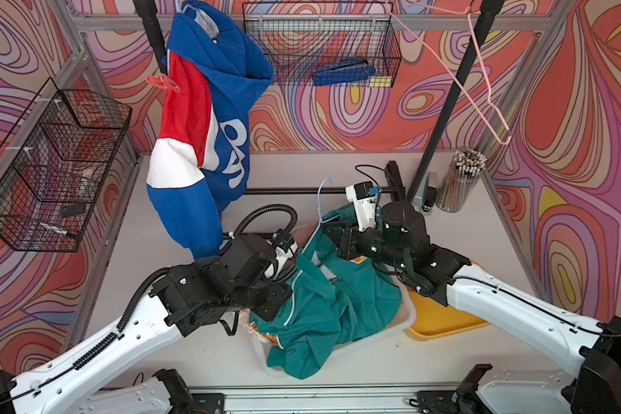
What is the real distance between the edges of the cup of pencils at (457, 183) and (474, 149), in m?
0.10
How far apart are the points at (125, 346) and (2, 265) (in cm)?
46.2
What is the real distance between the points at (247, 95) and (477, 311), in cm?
51.5
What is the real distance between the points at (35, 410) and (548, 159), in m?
1.13
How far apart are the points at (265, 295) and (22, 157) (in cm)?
54.7
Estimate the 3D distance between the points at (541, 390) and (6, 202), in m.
0.94
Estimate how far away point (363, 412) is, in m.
0.77
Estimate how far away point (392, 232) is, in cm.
60.0
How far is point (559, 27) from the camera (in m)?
0.90
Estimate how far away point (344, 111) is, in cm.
115.3
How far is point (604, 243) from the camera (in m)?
0.77
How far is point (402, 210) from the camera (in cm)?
60.7
